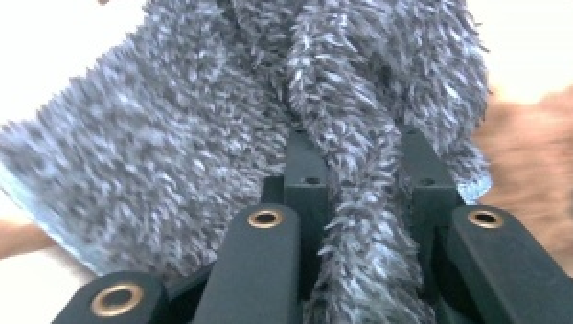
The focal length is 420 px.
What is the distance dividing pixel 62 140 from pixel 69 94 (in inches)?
0.82

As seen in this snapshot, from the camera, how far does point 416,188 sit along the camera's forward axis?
0.083 m

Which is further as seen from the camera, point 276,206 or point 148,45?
point 148,45

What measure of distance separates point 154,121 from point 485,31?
25.5 cm

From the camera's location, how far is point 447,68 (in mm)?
115

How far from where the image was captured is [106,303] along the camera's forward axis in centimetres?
6.6

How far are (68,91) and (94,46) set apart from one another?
0.165 meters

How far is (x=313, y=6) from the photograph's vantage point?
11.6 centimetres

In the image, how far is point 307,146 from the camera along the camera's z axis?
10.1cm

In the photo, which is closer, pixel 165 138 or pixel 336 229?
pixel 336 229

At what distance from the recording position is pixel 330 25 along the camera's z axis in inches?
4.17

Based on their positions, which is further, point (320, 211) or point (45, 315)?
point (45, 315)

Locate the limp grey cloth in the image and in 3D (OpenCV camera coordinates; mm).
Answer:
(207, 125), at (-30, -14, 164)

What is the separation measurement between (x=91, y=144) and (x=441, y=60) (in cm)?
13.2

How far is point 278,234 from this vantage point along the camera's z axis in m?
0.074

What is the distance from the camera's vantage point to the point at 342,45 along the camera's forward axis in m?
0.103

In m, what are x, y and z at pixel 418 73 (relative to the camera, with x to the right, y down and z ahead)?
(0.037, -0.025, 0.115)

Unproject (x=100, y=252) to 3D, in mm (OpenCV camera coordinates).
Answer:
(-66, 32, 154)
